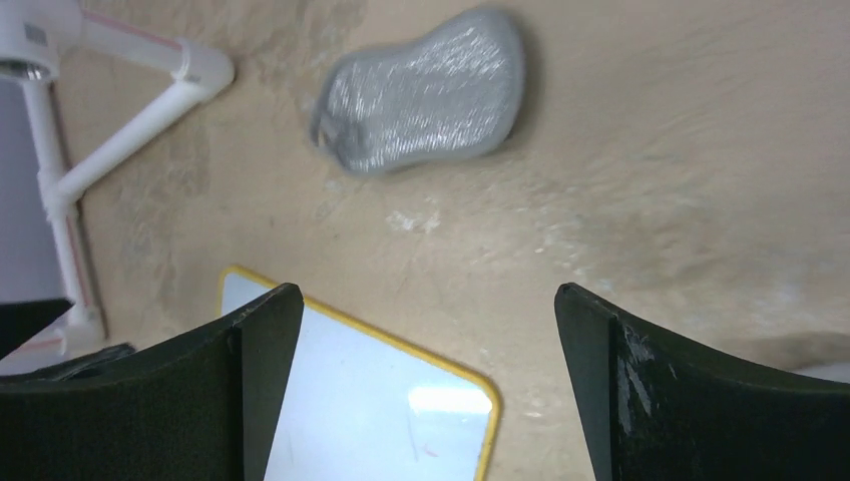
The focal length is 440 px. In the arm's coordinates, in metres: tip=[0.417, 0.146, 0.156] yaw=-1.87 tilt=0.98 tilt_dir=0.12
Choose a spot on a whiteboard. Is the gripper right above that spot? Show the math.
Whiteboard: pixel (391, 413)
Where the gripper would land: (547, 299)
Offset right in the picture ~ -0.123 m
Offset up in the picture ~ -0.092 m
Picture right, in the arm's axes = (cos(yaw), sin(yaw)) = (cos(-1.87), sin(-1.87)) = (-0.295, -0.956)
Picture up, in the arm's axes = (-sin(yaw), cos(yaw)) = (0.956, -0.295)
Move = offset right * picture right + offset up * picture up = -0.123 * (-0.295, -0.956) + (-0.092) * (0.956, -0.295) = (-0.052, 0.145) m
New position = tip + move = (0.417, 0.146) + (-0.052, 0.145) = (0.365, 0.291) m
Length of the move = sqrt((-0.052)**2 + 0.145**2) = 0.154 m
Lined up (within 0.02 m)? 0.154 >= 0.02, so no
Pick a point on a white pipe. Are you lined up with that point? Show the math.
White pipe: pixel (116, 39)
Where the gripper would land: (547, 299)
Offset right in the picture ~ -0.268 m
Offset up in the picture ~ 0.180 m
Picture right, in the arm's axes = (cos(yaw), sin(yaw)) = (cos(-1.87), sin(-1.87)) = (-0.295, -0.956)
Picture up, in the arm's axes = (-sin(yaw), cos(yaw)) = (0.956, -0.295)
Move = offset right * picture right + offset up * picture up = -0.268 * (-0.295, -0.956) + 0.180 * (0.956, -0.295) = (0.251, 0.203) m
New position = tip + move = (0.417, 0.146) + (0.251, 0.203) = (0.668, 0.349) m
Length of the move = sqrt(0.251**2 + 0.203**2) = 0.323 m
Lined up (within 0.02 m)? 0.323 >= 0.02, so no
